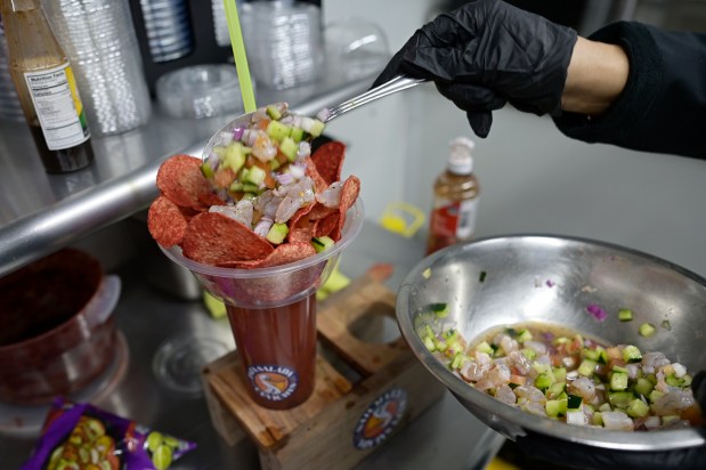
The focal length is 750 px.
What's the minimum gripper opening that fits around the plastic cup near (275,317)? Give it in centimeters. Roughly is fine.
~13 cm
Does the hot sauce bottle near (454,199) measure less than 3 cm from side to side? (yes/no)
no
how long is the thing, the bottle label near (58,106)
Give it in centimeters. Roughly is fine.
~6 cm
